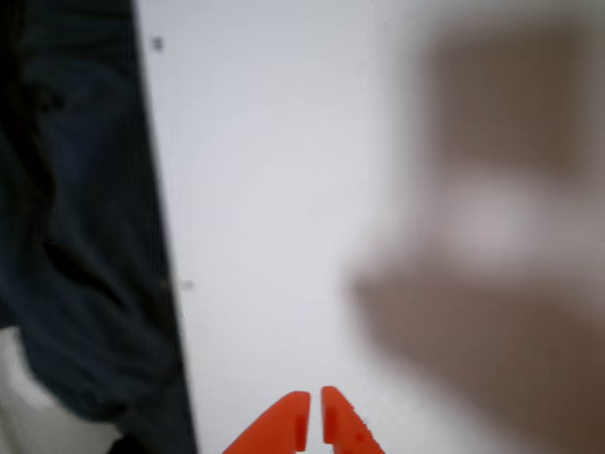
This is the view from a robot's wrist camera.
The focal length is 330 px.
- Give the depth of the dark-clothed person near 75,236 relative to the camera.
- The distance from the camera to the dark-clothed person near 75,236 is 37.5 centimeters.
- From where this photo was taken, how far away is point 365,395?
- Point 365,395 appears at a camera distance of 17.8 centimeters.
- What is the distance between the camera and point 448,232?
- Relative to the camera, point 448,232 sits at a depth of 12.4 centimeters.
- Straight-line distance, the dark-clothed person near 75,236 to point 48,56?
- Straight-line distance, the dark-clothed person near 75,236 to point 48,56: 18.6 centimeters.
- How far is point 72,153 from where the picture was taken?
- Looking through the camera, point 72,153 is about 33.9 centimeters away.
- What's the camera's distance to point 542,368?
- From the viewpoint of this photo, point 542,368 is 11.6 centimeters away.
- I'm trying to tell which is farther from the camera, point 48,56 or point 334,261.
- Of point 48,56 and point 334,261, the one farther from the camera is point 48,56.
